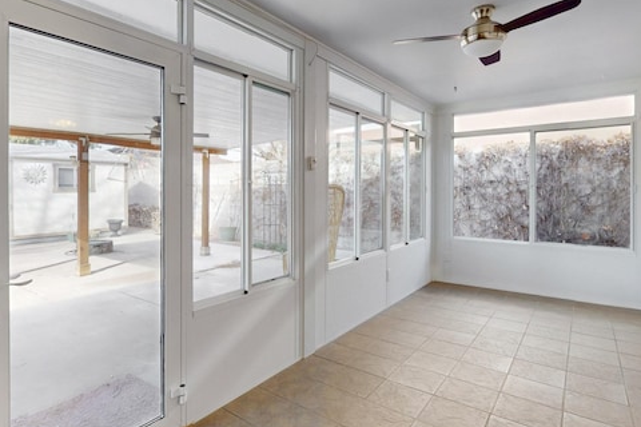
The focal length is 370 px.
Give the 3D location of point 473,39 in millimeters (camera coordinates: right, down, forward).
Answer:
(1027, -1166, 2328)

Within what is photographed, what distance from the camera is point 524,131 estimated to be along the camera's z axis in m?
4.66

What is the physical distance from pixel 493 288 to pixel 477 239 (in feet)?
2.28

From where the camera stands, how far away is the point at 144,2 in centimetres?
204

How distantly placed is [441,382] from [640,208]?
329 cm

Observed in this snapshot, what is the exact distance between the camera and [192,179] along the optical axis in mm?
2270

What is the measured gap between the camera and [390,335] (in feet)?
11.7

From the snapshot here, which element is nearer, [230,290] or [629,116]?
[230,290]

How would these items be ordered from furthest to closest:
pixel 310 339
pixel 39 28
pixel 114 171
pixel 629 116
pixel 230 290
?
pixel 629 116
pixel 310 339
pixel 230 290
pixel 114 171
pixel 39 28

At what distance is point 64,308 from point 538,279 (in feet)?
16.1

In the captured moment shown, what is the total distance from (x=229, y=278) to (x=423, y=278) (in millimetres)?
3443

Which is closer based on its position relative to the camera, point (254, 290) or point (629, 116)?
point (254, 290)

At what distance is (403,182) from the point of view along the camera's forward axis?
472 cm

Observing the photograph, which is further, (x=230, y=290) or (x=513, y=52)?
(x=513, y=52)

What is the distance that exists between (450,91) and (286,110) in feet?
8.58

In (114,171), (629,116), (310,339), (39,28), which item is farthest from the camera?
(629,116)

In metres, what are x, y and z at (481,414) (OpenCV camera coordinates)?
(1.01, 1.24, 2.31)

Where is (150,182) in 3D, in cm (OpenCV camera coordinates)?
(-93, -18, 212)

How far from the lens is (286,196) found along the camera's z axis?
2.97 metres

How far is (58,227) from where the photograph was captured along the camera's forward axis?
1.83 meters

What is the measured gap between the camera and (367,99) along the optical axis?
3.96 m

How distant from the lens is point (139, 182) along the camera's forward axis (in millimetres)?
2095

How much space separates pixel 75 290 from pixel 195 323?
655 millimetres
